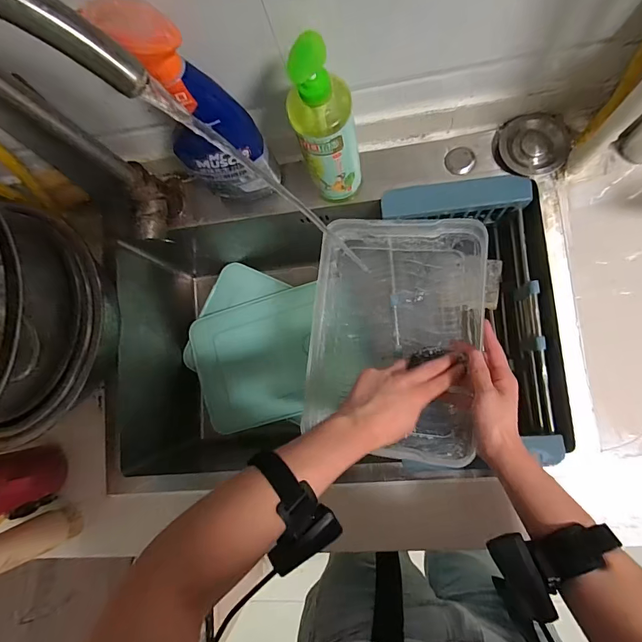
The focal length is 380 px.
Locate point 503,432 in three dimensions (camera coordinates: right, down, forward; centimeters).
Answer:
(19.0, 11.7, 38.1)

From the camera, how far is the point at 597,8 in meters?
0.355

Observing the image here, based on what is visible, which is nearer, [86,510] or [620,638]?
[620,638]

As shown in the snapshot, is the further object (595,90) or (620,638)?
(595,90)

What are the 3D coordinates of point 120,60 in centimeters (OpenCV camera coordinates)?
(-11.6, -15.1, 23.0)

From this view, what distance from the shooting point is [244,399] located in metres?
0.684

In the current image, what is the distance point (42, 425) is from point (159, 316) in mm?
245

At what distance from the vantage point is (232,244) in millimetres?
719

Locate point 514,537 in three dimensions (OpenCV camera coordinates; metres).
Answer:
(0.184, 0.207, 0.347)

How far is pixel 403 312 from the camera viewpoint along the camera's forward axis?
50.4 centimetres

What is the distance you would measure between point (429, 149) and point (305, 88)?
242 millimetres

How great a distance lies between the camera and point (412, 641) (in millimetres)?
347

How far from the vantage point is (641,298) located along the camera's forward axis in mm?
574

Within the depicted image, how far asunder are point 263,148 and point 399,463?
1.400 feet

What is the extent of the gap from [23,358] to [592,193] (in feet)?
2.306

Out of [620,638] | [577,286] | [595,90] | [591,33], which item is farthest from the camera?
[577,286]

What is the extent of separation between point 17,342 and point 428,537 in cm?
49.5

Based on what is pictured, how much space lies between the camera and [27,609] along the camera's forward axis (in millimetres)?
673

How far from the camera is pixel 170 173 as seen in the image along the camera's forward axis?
579 millimetres

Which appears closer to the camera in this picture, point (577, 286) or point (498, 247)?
point (498, 247)

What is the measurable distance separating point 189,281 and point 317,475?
0.533 meters

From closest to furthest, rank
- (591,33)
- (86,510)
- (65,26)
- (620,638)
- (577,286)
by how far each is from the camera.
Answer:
(65,26) < (620,638) < (591,33) < (86,510) < (577,286)

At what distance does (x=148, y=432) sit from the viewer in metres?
0.613
